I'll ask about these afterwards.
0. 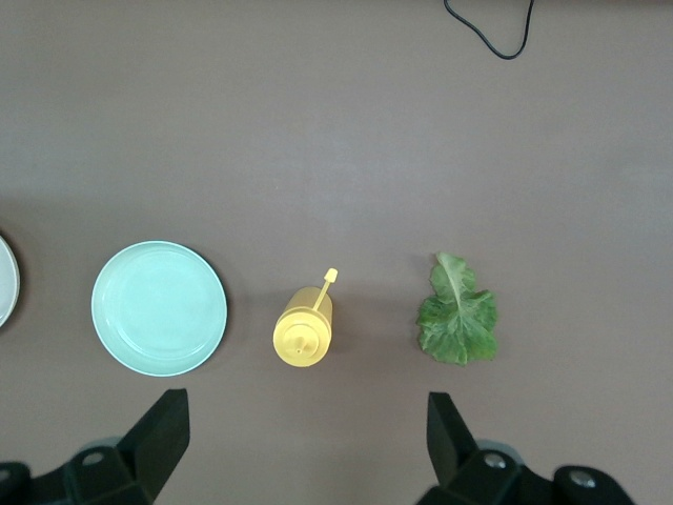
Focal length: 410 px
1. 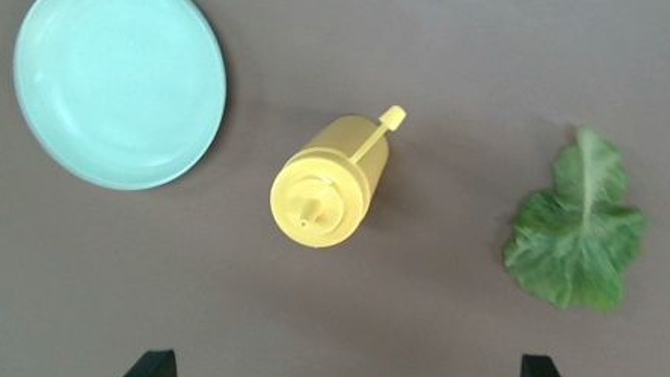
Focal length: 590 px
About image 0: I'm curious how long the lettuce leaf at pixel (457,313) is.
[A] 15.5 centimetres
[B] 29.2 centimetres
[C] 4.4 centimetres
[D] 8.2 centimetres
A
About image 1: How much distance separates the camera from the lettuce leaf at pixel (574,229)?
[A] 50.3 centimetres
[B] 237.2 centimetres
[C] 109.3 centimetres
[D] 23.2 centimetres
A
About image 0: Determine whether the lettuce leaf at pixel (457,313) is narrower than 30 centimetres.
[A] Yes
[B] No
A
